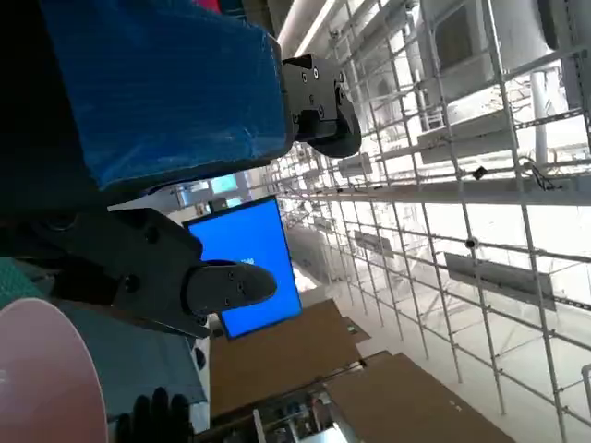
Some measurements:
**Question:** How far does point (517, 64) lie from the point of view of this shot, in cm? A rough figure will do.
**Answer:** Roughly 233cm.

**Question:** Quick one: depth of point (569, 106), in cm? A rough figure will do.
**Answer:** Point (569, 106) sits about 212cm away.

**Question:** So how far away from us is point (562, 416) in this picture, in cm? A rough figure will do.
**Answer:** Depth: 248cm.

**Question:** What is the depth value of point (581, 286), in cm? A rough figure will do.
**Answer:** I'd estimate 236cm.

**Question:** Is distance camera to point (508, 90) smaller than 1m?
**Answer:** no

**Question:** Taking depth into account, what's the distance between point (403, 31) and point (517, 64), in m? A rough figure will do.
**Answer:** approx 1.21m

